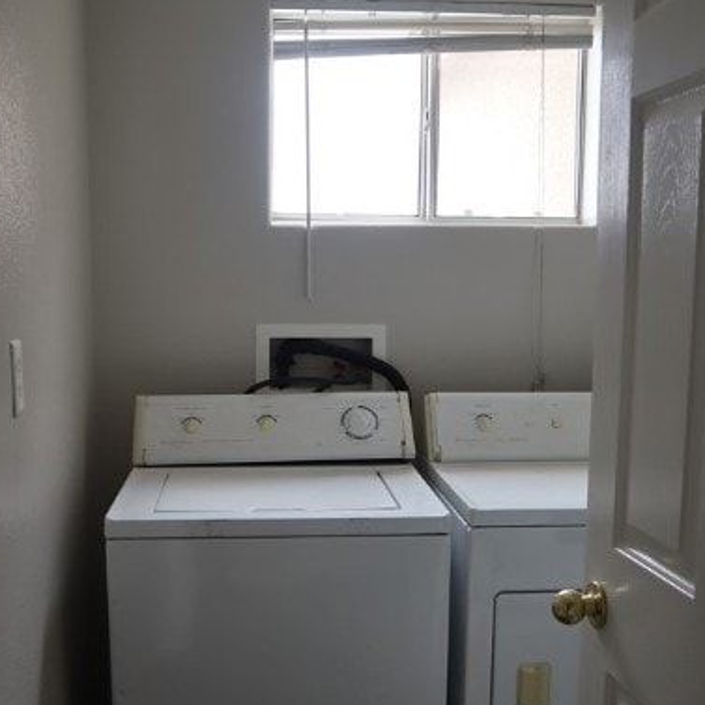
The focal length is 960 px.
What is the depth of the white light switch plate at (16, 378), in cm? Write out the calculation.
Endpoints: (15, 338), (19, 417)
Real span: about 12.4 cm
Span in the image = sqrt((19 - 15)^2 + (417 - 338)^2) = 79 px
Depth = focal length * real span / span in the image = 960 * 12.4 / 79 = 150.7 cm
